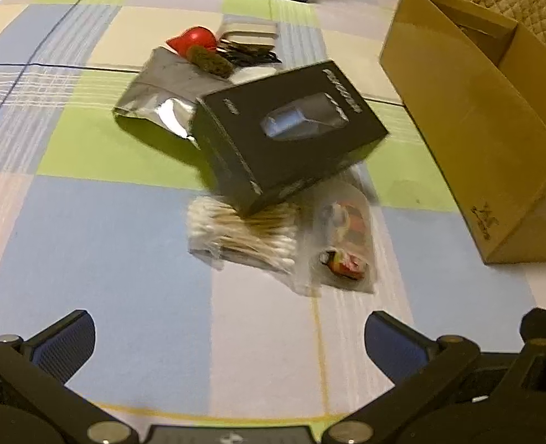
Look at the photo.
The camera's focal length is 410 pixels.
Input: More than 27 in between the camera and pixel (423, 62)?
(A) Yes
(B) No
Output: B
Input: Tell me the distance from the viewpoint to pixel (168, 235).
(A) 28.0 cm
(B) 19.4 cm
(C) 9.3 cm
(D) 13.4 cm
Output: A
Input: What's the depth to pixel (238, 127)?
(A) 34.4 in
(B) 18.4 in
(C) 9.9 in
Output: C
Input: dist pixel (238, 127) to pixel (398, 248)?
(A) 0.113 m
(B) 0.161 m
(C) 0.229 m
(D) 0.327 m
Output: B
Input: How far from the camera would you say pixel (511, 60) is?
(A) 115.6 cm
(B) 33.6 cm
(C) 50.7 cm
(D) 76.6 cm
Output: C
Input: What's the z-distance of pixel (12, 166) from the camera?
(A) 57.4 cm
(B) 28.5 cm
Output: B
